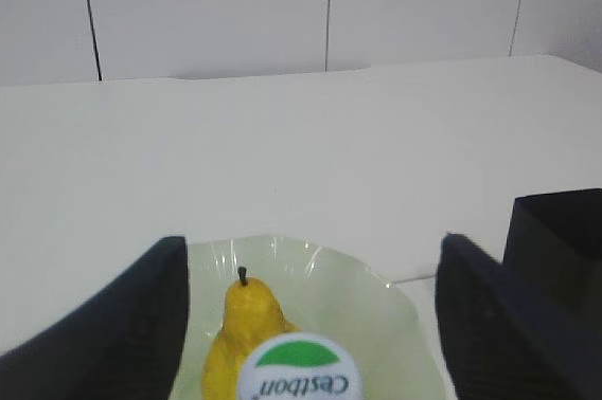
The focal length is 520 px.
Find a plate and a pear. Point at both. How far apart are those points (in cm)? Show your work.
Plate: at (368, 295), depth ≈ 35.5 cm
Pear: at (242, 322), depth ≈ 28.3 cm
Offset in the image plane ≈ 7.8 cm
Depth offset = 35.5 − 28.3 = 7.2 cm
Total distance = √(offset in the image plane² + depth offset²) = √(7.8² + 7.2²) = 10.6 cm
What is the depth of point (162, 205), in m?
0.536
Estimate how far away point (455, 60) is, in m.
1.033
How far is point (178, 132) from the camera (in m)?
0.705
